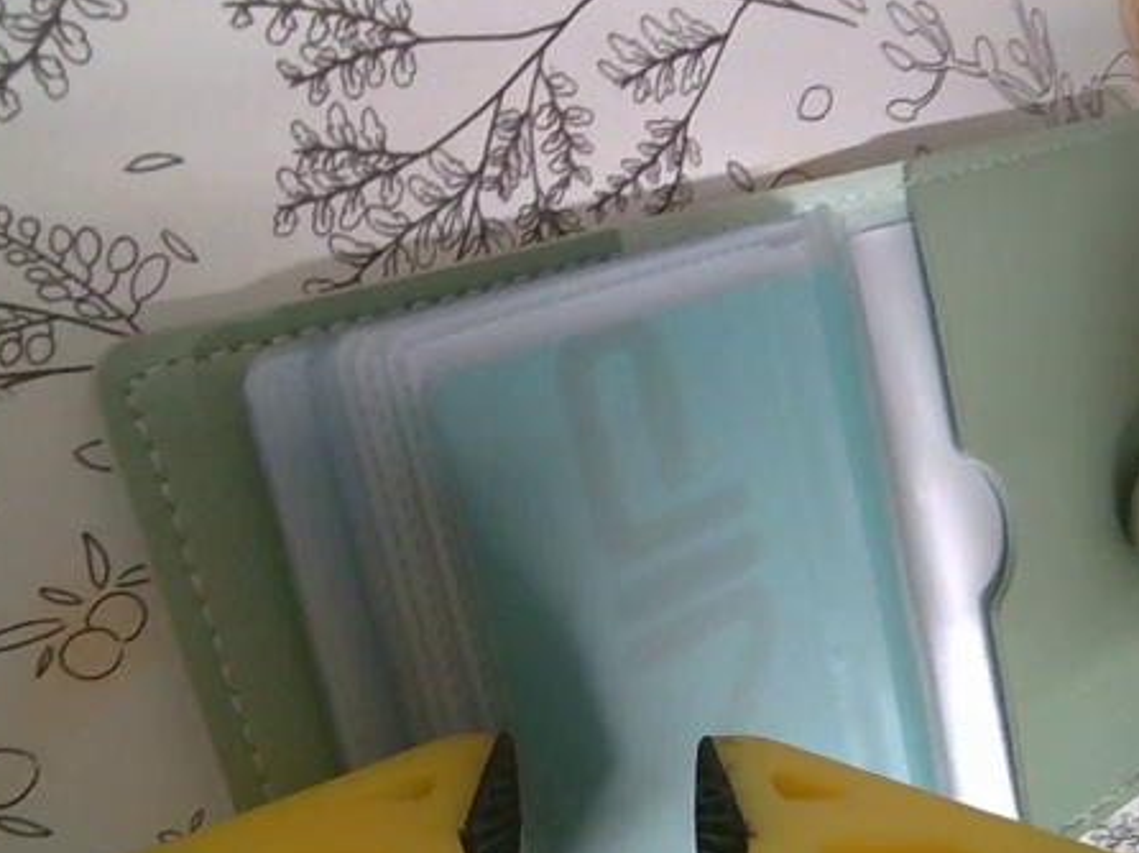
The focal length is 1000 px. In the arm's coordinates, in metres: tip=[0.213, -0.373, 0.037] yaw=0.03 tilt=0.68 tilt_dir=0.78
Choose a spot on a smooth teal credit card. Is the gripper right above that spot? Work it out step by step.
Smooth teal credit card: at (657, 570)
Spot straight below the gripper: (540, 740)
Gap right in the picture ≈ 0.014 m
Gap up in the picture ≈ 0.017 m
Picture right, in the arm's axes = (cos(yaw), sin(yaw)) = (cos(0.03), sin(0.03)) = (1.000, 0.030)
Picture up, in the arm's axes = (-sin(yaw), cos(yaw)) = (-0.030, 1.000)
Move = gap right × picture right + gap up × picture up = 0.014 × (1.000, 0.030) + 0.017 × (-0.030, 1.000) = (0.013, 0.017) m
Target = tip + move = (0.213, -0.373) + (0.013, 0.017) = (0.226, -0.356) m
Length of the move = √(0.013² + 0.017²) = 0.021 m
Lined up (within 0.02 m)? 0.021 ≥ 0.02, so no
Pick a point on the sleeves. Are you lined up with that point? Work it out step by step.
Sleeves: at (305, 545)
Spot straight below the gripper: (540, 740)
Gap right in the picture ≈ -0.023 m
Gap up in the picture ≈ 0.022 m
Picture right, in the arm's axes = (cos(yaw), sin(yaw)) = (cos(0.03), sin(0.03)) = (1.000, 0.030)
Picture up, in the arm's axes = (-sin(yaw), cos(yaw)) = (-0.030, 1.000)
Move = gap right × picture right + gap up × picture up = -0.023 × (1.000, 0.030) + 0.022 × (-0.030, 1.000) = (-0.024, 0.021) m
Target = tip + move = (0.213, -0.373) + (-0.024, 0.021) = (0.189, -0.352) m
Length of the move = √((-0.024)² + 0.021²) = 0.032 m
Lined up (within 0.02 m)? 0.032 ≥ 0.02, so no
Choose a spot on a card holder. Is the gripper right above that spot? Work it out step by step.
Card holder: at (1053, 392)
Spot straight below the gripper: (540, 740)
Gap right in the picture ≈ 0.084 m
Gap up in the picture ≈ 0.036 m
Picture right, in the arm's axes = (cos(yaw), sin(yaw)) = (cos(0.03), sin(0.03)) = (1.000, 0.030)
Picture up, in the arm's axes = (-sin(yaw), cos(yaw)) = (-0.030, 1.000)
Move = gap right × picture right + gap up × picture up = 0.084 × (1.000, 0.030) + 0.036 × (-0.030, 1.000) = (0.083, 0.039) m
Target = tip + move = (0.213, -0.373) + (0.083, 0.039) = (0.296, -0.334) m
Length of the move = √(0.083² + 0.039²) = 0.092 m
Lined up (within 0.02 m)? 0.092 ≥ 0.02, so no
